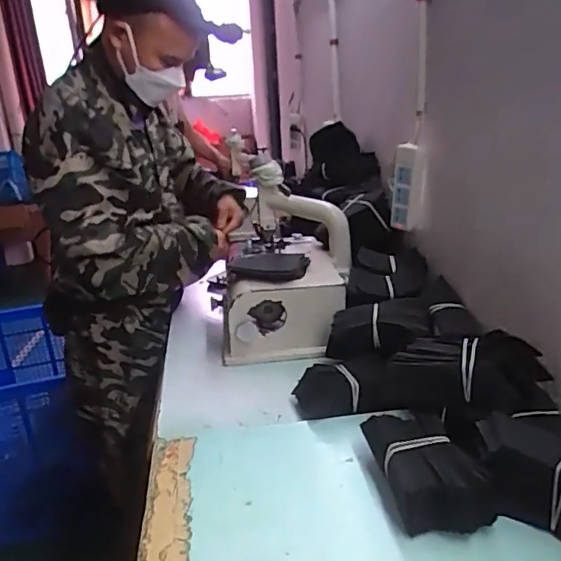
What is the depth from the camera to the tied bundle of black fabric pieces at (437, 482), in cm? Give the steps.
Opposite edges: (417, 413), (469, 533)
Real size parallel to the image plane ≈ 15.6 cm
Size in the image = √((469 − 417)² + (533 − 413)²) = 131 px
Focal length ≈ 530 px
Distance from the camera = focal length × real size ÷ size in the image = 530 × 15.6 ÷ 131 = 63.1 cm
